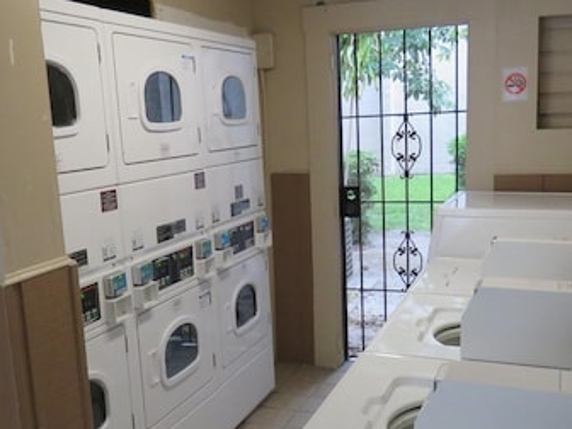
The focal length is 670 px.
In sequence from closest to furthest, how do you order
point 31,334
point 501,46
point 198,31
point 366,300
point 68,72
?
point 31,334 → point 68,72 → point 198,31 → point 501,46 → point 366,300

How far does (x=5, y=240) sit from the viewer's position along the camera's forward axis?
1697 mm

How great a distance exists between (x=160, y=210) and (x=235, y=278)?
86 cm

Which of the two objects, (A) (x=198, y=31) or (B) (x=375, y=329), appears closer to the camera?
(A) (x=198, y=31)

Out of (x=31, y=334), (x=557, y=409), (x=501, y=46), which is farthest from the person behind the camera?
(x=501, y=46)

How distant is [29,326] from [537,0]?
133 inches

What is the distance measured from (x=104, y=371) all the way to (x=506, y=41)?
294 cm

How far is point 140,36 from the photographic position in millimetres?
2911

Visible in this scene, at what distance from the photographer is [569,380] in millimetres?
1267

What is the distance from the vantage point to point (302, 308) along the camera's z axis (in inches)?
186

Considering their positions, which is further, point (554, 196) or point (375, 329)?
point (375, 329)

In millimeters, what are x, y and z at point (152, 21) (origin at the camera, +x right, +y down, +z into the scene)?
(-595, -857, 3007)

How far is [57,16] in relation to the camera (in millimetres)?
2408

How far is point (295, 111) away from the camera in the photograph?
4.54m

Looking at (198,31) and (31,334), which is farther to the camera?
(198,31)

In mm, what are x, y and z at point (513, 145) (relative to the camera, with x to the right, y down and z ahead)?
(1374, -413, 4068)

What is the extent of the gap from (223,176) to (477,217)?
1342mm

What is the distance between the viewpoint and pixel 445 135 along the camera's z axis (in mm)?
4300

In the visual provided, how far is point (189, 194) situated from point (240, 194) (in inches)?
23.0

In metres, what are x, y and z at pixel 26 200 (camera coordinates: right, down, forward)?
(-0.69, -0.04, 1.76)

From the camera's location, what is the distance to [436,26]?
4172 millimetres

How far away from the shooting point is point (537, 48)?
3.94m

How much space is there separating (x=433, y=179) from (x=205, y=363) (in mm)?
1949
